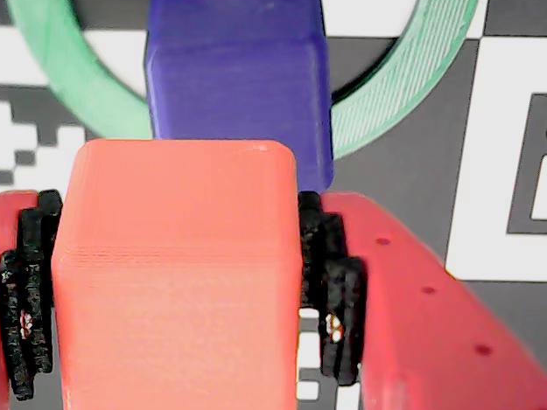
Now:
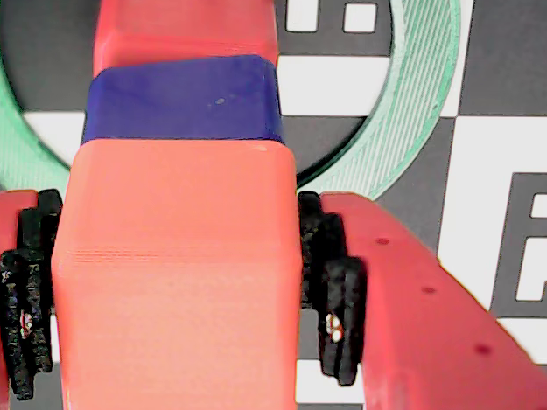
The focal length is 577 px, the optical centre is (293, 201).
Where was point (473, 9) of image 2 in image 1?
out of view
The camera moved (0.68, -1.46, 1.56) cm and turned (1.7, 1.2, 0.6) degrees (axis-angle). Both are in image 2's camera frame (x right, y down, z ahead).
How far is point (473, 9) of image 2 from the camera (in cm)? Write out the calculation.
Same point in image 1: out of view, so can't triangulate
Estimated depth ≈ 9.9 cm
